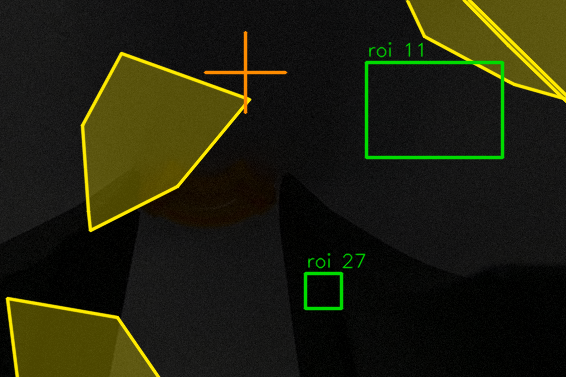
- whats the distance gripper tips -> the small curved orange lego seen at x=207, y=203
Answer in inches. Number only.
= 0.3
